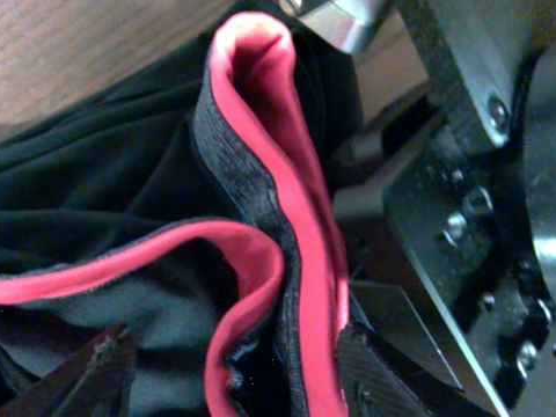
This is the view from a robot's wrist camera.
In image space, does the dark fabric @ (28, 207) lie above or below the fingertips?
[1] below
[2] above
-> [2] above
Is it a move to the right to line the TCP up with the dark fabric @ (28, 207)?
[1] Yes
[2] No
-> [2] No
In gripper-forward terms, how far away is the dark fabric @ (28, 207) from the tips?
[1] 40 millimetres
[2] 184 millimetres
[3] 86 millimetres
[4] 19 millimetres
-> [3] 86 millimetres
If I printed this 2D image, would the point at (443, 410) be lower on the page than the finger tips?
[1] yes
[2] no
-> [1] yes
